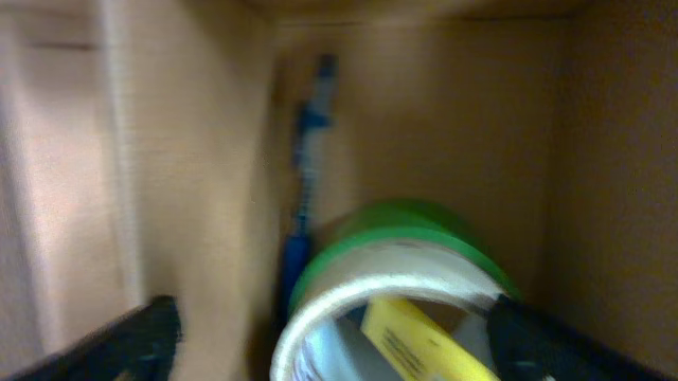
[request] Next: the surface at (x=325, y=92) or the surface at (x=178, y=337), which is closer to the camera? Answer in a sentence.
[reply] Between the surface at (x=325, y=92) and the surface at (x=178, y=337), the one closer to the camera is the surface at (x=178, y=337).
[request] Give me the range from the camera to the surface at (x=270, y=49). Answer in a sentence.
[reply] Measured from the camera, the surface at (x=270, y=49) is 16.3 centimetres away.
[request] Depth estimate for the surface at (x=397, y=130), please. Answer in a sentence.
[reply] From the viewpoint of this photo, the surface at (x=397, y=130) is 16.5 centimetres away.
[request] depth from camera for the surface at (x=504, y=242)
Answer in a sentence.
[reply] Measured from the camera, the surface at (x=504, y=242) is 16.7 centimetres away.
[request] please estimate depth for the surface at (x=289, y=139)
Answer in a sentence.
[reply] From the viewpoint of this photo, the surface at (x=289, y=139) is 17.5 centimetres away.
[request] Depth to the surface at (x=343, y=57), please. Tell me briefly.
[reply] The surface at (x=343, y=57) sits 16.3 centimetres from the camera.
